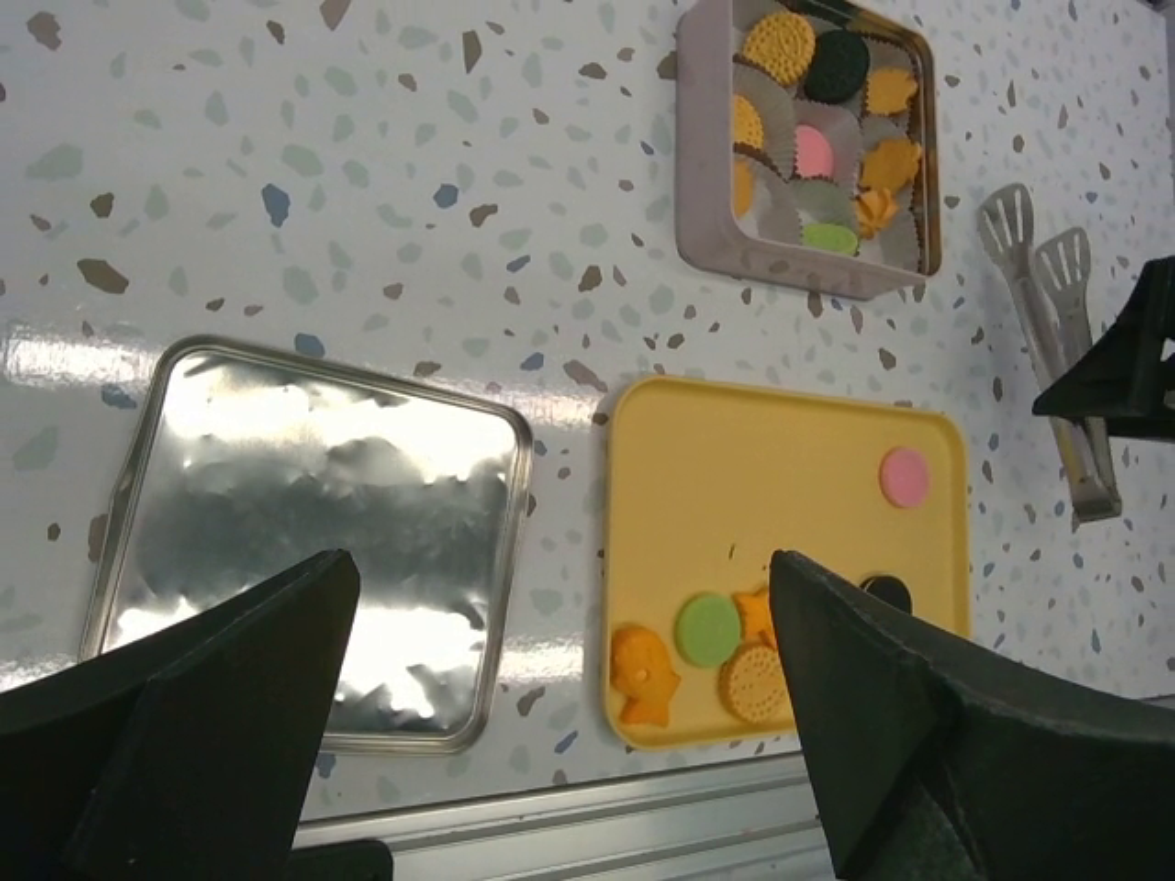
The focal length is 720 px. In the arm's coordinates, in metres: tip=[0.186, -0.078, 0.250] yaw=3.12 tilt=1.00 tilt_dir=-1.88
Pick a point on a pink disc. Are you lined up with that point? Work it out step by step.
Pink disc: at (904, 467)
Where the gripper would land, going straight down: (381, 535)
Error right in the picture ~ 0.370 m
Error up in the picture ~ 0.049 m
Picture right, in the arm's axes = (cos(yaw), sin(yaw)) = (cos(3.12), sin(3.12)) = (-1.000, 0.022)
Picture up, in the arm's axes = (-sin(yaw), cos(yaw)) = (-0.022, -1.000)
Move = error right * picture right + error up * picture up = 0.370 * (-1.000, 0.022) + 0.049 * (-0.022, -1.000) = (-0.371, -0.041) m
New position = tip + move = (0.186, -0.078) + (-0.371, -0.041) = (-0.185, -0.119) m
Distance to move = sqrt((-0.371)**2 + (-0.041)**2) = 0.373 m
Lined up (within 0.02 m)? 0.373 >= 0.02, so no
